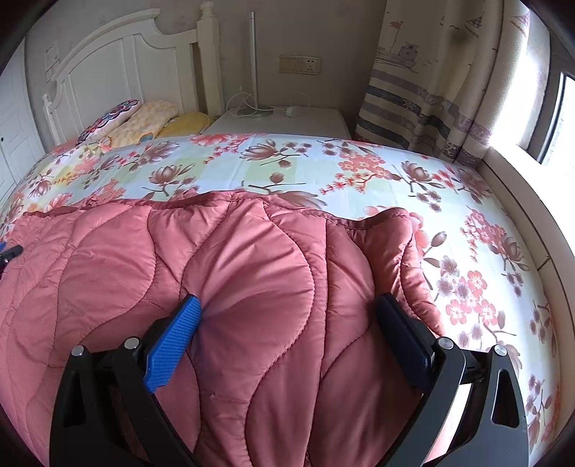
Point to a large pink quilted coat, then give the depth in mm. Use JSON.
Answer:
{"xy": [223, 273], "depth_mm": 118}

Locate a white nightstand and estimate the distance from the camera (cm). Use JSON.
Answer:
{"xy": [284, 120], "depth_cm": 72.0}

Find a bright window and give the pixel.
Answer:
[553, 119]

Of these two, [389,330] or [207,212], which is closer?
[389,330]

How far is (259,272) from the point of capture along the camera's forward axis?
0.117m

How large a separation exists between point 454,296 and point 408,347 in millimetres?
117

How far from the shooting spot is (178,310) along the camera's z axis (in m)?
0.090

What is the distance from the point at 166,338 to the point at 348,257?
0.106 metres

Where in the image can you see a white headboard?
[119, 68]

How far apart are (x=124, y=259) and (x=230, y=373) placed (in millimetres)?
104

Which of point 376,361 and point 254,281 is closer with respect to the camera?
point 376,361

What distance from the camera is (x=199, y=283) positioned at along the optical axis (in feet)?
0.382

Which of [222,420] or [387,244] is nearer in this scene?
[222,420]

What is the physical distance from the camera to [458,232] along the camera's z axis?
0.194 m

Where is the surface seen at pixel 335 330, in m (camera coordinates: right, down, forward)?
(0.023, 0.046, 0.102)

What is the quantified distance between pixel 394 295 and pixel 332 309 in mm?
36

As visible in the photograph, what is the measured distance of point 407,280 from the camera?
0.111 metres

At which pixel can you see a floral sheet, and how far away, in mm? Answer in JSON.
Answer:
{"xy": [288, 162], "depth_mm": 261}

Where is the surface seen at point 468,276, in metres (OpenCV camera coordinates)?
(0.171, 0.036, 0.158)

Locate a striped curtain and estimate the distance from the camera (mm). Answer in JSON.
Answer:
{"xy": [431, 90], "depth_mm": 361}

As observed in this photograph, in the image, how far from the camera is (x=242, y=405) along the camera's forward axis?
76 millimetres

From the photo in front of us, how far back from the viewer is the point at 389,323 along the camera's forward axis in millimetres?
93

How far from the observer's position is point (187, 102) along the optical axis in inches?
32.04
